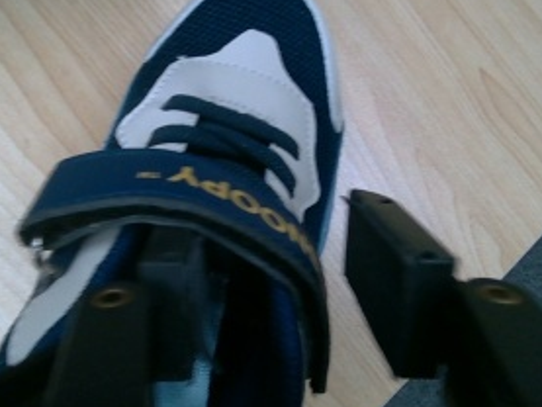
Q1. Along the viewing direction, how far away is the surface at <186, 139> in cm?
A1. Approximately 12.4 cm.

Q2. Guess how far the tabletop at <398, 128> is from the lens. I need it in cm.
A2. Close to 20.2 cm.

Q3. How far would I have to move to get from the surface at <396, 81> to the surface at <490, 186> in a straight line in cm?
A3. I'd say 6.8 cm.

